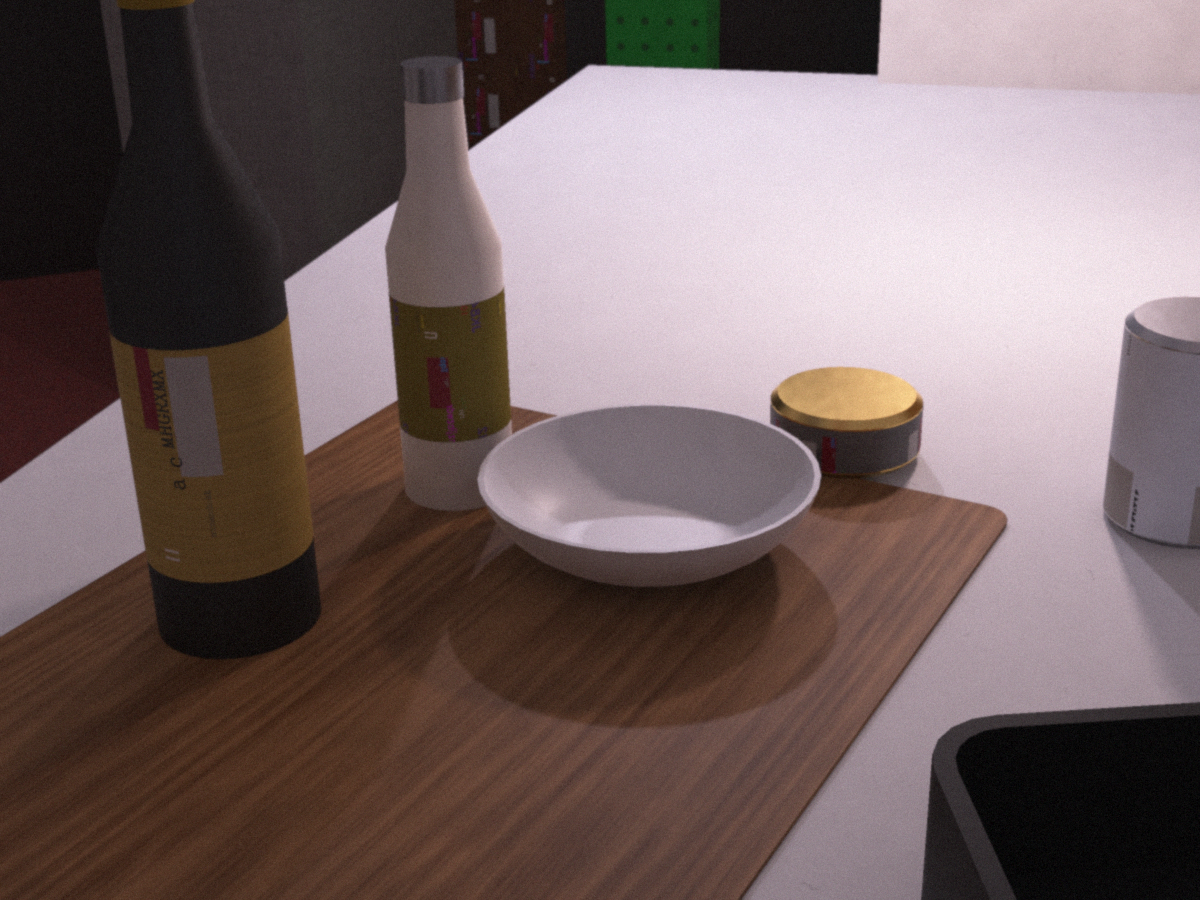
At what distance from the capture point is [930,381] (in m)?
1.006

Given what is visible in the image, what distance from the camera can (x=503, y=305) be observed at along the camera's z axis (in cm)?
83.2

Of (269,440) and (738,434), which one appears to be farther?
(738,434)

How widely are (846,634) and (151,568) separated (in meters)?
0.317

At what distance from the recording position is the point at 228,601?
2.340ft

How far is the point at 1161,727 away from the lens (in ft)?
1.825

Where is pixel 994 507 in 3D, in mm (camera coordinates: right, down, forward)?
(207, 30, 842)

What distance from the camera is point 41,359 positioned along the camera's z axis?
3.049 metres

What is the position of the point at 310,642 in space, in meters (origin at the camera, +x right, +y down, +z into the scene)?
(-0.133, 0.089, 0.737)

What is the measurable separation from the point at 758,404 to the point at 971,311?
8.83 inches

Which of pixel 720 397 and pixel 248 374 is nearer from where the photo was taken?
pixel 248 374

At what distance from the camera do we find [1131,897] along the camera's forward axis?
56.7cm

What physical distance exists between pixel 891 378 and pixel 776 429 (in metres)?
0.111

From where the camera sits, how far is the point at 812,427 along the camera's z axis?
2.847 ft

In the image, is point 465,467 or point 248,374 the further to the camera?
point 465,467

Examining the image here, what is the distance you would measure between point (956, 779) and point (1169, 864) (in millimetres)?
115

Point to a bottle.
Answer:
[204, 362]

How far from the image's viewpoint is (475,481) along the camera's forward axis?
85.0cm
